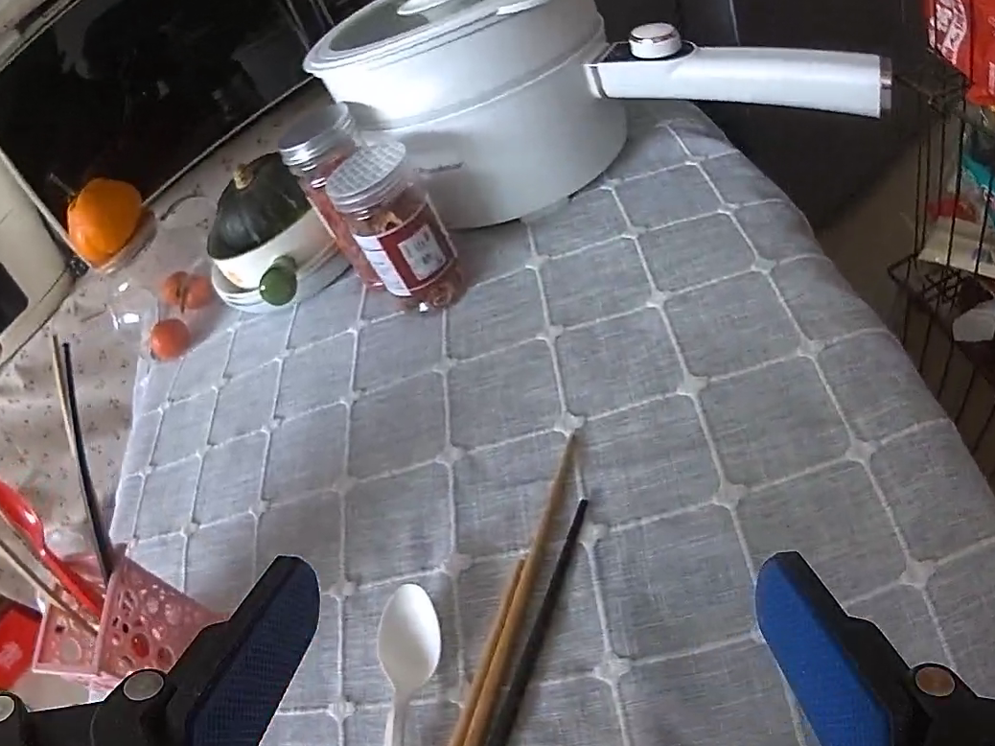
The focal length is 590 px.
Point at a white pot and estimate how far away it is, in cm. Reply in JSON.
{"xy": [490, 67], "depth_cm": 33.3}
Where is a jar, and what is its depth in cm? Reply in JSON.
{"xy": [379, 198], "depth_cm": 33.5}
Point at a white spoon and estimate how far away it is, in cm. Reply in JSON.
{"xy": [410, 626], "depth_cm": 27.3}
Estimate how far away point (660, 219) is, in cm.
39.8
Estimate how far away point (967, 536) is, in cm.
21.2
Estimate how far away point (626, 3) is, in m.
0.52
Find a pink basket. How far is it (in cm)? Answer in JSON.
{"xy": [150, 621], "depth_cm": 25.0}
